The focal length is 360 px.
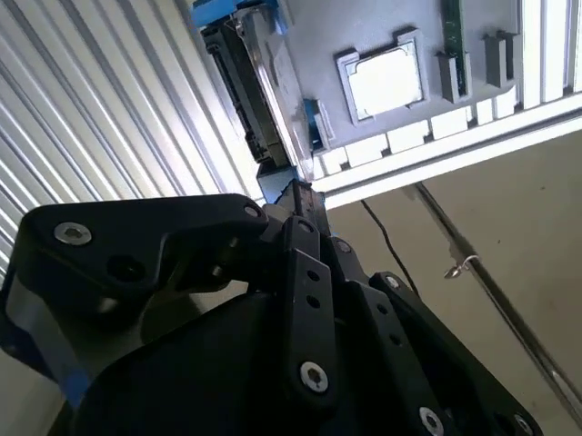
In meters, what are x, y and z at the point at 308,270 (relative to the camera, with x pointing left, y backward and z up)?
(-0.005, -0.095, -0.014)

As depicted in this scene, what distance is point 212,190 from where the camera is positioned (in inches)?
14.27

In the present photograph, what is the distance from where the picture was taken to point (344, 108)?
0.304 metres

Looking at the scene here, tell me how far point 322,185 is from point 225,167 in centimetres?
9.7

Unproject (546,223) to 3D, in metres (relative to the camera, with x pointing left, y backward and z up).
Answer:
(-0.955, -1.323, -0.028)

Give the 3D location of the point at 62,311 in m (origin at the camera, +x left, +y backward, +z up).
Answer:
(0.043, -0.067, -0.018)

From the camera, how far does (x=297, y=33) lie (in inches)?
10.70

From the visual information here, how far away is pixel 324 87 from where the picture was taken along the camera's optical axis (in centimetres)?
29.4

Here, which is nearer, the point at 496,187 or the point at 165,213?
the point at 165,213

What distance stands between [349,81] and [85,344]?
0.891ft

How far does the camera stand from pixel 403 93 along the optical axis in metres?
0.288

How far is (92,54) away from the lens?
0.292 m

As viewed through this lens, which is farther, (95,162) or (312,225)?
(95,162)

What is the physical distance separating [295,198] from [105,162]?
0.885 feet

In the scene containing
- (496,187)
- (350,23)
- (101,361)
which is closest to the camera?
(101,361)

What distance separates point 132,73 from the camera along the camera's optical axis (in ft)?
0.985

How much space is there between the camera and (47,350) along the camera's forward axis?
0.067 meters

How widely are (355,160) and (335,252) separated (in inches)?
9.32

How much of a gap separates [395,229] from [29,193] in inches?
46.90

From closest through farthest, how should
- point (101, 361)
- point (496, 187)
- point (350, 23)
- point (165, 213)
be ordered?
1. point (101, 361)
2. point (165, 213)
3. point (350, 23)
4. point (496, 187)

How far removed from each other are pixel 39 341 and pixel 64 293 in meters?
0.012

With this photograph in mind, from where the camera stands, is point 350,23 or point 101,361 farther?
point 350,23

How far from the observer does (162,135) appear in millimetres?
331
